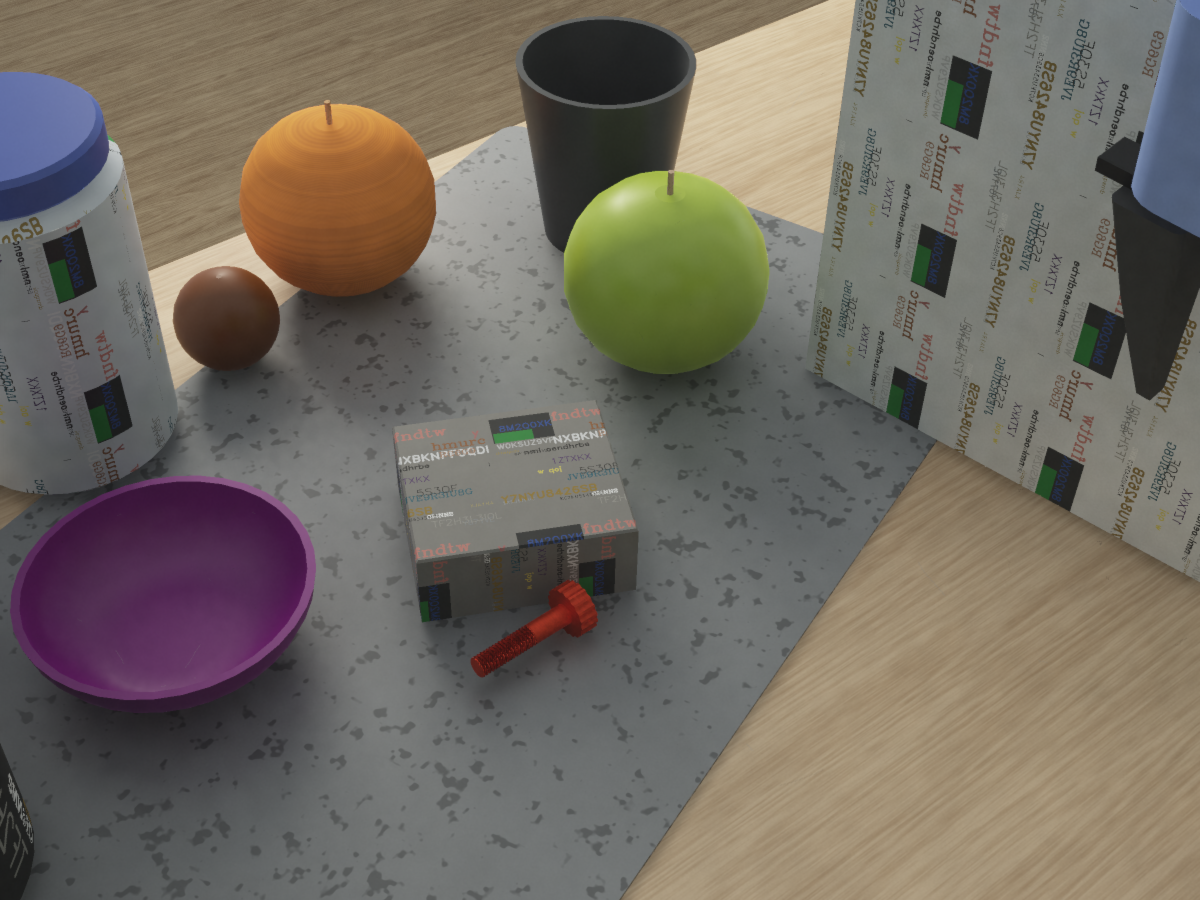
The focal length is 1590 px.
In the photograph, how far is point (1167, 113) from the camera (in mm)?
416

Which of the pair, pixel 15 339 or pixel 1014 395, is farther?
pixel 1014 395

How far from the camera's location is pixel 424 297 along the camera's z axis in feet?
2.292

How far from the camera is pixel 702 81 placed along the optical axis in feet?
2.745

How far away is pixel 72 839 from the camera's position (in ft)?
1.634

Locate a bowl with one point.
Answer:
(164, 593)

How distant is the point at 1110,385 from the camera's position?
56.3 centimetres

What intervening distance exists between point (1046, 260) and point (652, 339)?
0.152 m

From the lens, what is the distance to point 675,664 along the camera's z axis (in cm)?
55.2

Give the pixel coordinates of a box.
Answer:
[513, 509]

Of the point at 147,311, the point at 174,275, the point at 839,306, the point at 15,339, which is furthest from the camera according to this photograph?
the point at 174,275

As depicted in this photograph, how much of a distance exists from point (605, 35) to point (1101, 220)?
266mm

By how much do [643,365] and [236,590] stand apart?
0.183 m

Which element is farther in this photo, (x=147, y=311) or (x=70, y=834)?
(x=147, y=311)

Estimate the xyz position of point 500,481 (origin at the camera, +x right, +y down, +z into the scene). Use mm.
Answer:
(-36, 11, 570)

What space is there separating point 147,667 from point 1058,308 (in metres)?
0.340

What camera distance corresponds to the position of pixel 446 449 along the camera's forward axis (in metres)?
0.582

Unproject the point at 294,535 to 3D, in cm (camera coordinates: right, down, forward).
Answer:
(-10.7, 3.0, 55.8)

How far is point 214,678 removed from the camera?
0.508 m
